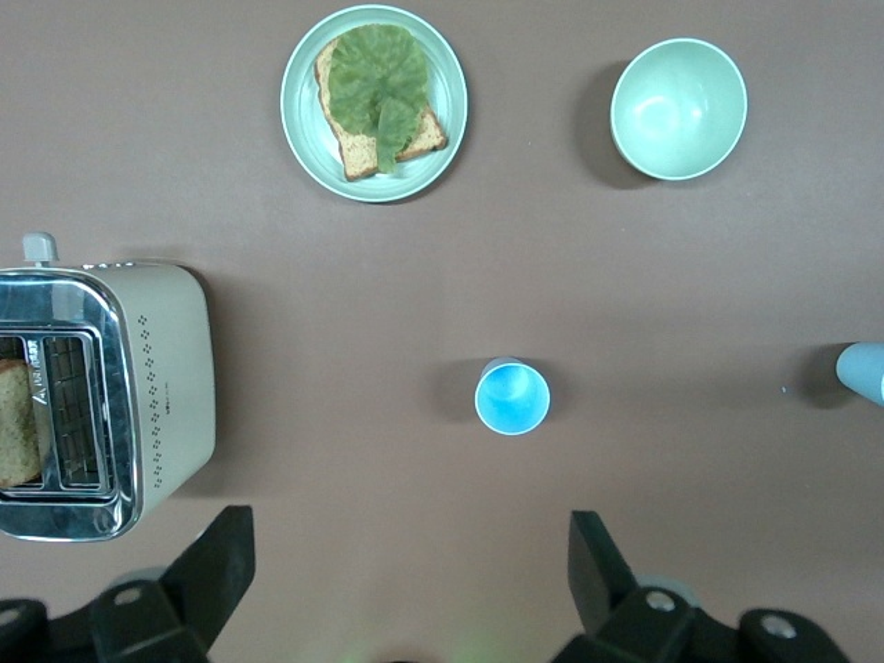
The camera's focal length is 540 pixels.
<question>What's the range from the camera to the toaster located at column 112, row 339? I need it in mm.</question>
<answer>Around 454 mm.</answer>
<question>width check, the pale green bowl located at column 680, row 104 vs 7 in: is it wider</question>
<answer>No.</answer>
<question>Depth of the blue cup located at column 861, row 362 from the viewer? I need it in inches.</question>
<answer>Around 23.1 in.</answer>
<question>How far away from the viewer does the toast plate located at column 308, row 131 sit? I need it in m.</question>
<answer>Around 0.580 m.</answer>
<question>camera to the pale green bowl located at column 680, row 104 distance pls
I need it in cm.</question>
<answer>Around 56.6 cm.</answer>
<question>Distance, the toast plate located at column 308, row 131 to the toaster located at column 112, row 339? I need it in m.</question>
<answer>Around 0.292 m.</answer>
